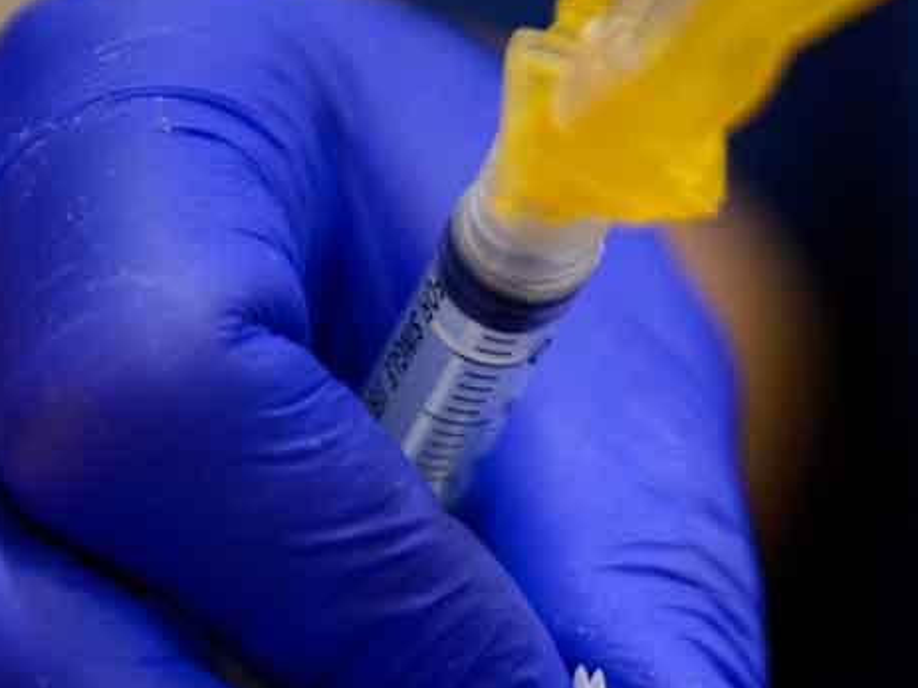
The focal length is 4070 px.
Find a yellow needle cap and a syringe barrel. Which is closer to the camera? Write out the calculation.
Yellow needle cap: at (764, 8), depth: about 25.5 cm
Syringe barrel: at (472, 342), depth: about 29.2 cm
Comparison: 25.5 < 29.2
Closer: yellow needle cap
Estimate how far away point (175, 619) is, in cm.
30.4
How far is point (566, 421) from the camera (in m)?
0.330
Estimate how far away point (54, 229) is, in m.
0.300
